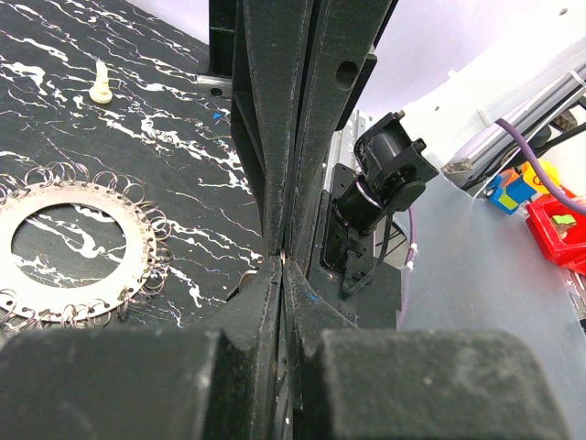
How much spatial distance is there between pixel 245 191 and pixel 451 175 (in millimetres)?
463

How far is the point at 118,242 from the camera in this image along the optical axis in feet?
1.08

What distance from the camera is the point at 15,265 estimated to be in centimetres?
27.9

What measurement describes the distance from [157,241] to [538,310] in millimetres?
588

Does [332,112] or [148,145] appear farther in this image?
[148,145]

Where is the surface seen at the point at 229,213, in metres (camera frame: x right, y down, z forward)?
(-0.065, -0.011, 0.410)

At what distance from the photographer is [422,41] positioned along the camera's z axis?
1.922 feet

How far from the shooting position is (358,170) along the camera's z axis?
573 mm

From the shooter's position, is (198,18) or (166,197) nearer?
(166,197)

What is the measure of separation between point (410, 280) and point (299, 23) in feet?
1.39

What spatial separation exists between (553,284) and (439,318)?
333mm

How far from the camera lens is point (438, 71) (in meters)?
0.62

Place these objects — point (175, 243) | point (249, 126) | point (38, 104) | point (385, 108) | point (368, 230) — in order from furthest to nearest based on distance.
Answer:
point (385, 108) > point (368, 230) > point (38, 104) > point (175, 243) > point (249, 126)

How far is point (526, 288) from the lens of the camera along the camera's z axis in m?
0.59

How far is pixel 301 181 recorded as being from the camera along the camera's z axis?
0.14m

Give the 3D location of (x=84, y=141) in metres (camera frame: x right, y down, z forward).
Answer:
(-0.216, -0.087, 0.381)

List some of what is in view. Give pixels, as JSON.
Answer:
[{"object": "keyring", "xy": [138, 242]}]

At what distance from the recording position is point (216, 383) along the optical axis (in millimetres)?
34
